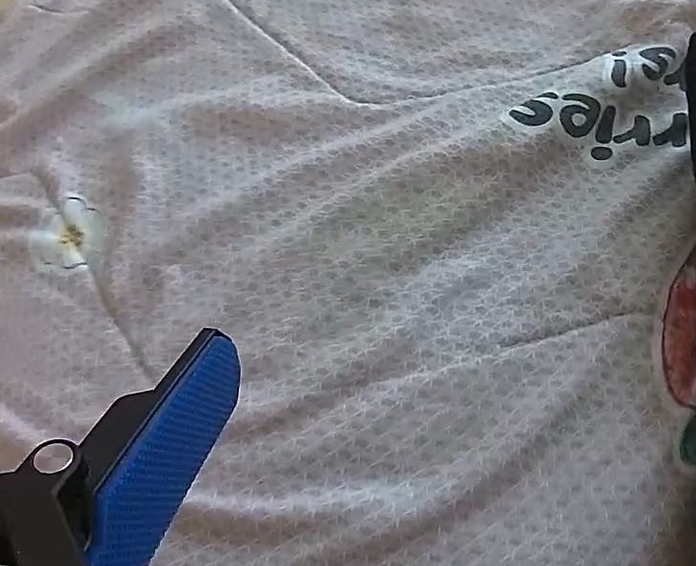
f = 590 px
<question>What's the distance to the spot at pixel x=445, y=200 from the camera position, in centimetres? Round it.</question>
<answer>Roughly 19 centimetres.</answer>
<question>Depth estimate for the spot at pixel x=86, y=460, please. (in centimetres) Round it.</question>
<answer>Maybe 8 centimetres.</answer>
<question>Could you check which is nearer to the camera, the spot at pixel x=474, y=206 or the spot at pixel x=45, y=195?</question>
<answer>Looks like the spot at pixel x=474, y=206.</answer>
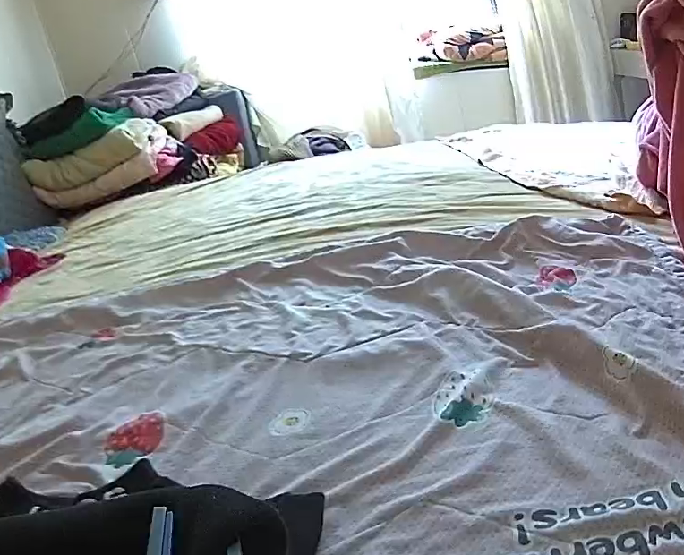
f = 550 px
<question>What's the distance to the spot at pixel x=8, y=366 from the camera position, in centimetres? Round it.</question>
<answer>Roughly 62 centimetres.</answer>
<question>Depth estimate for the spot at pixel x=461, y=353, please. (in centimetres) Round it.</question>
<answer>Maybe 50 centimetres.</answer>
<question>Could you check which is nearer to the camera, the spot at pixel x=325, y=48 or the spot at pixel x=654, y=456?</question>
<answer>Looks like the spot at pixel x=654, y=456.</answer>
